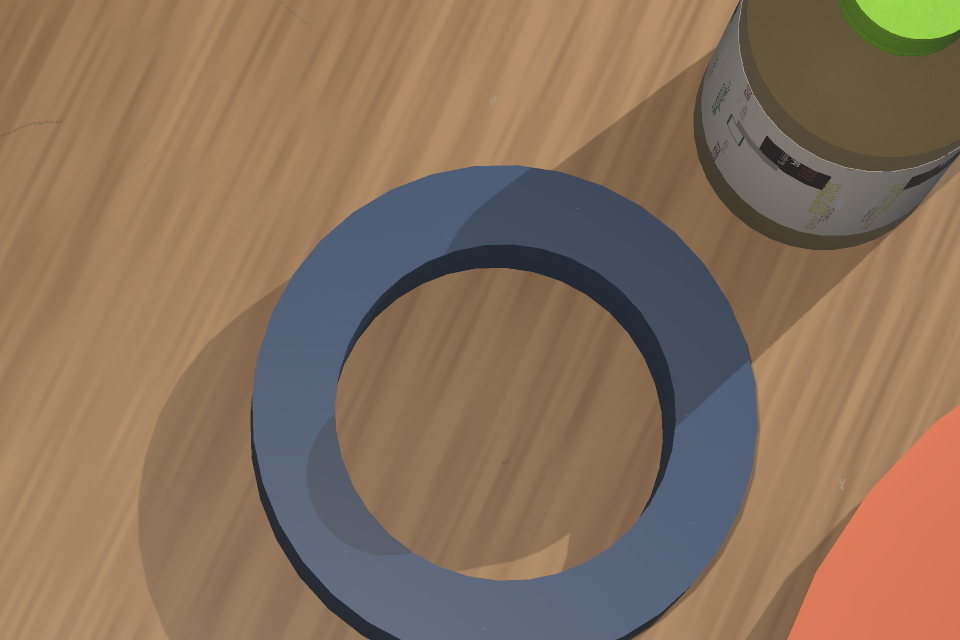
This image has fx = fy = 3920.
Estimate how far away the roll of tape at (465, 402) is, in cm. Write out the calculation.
Physical span ≈ 11.2 cm
Endpoints: (252, 402), (755, 402)
Span in pixels = 755 − 252 = 503 px
Distance from the camera = focal length × physical span / span in pixels = 3920 × 11.2 / 503 = 87.3 cm
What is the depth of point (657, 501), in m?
0.869
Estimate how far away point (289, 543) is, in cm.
86.4
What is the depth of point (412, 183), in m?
0.879
